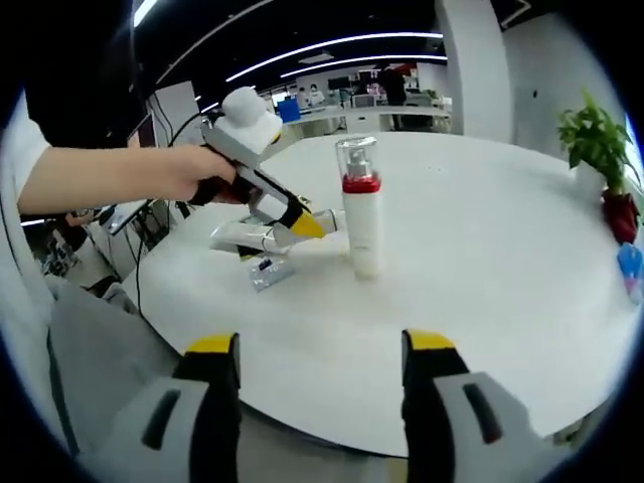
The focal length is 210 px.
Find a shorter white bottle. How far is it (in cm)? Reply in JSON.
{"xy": [356, 151], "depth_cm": 18.0}
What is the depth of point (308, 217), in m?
0.247
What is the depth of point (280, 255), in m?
0.338
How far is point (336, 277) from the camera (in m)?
0.279
